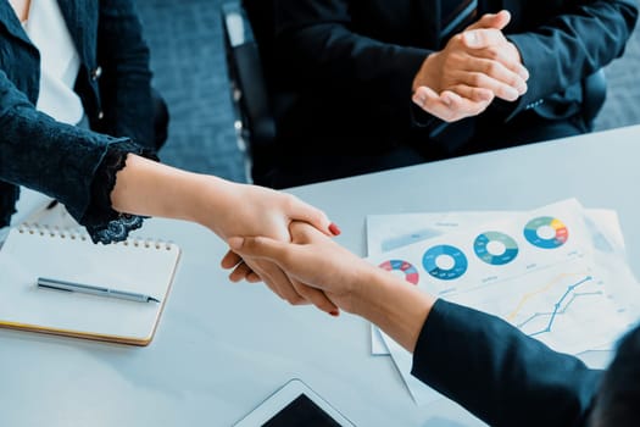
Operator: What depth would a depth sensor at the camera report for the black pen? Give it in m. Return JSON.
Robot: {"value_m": 1.27}
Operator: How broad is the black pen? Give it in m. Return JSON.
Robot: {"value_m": 0.01}
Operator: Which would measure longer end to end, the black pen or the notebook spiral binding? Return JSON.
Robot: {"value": "notebook spiral binding"}
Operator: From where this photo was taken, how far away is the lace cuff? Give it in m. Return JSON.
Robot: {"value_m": 1.20}
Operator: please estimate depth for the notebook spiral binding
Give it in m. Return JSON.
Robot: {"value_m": 1.32}
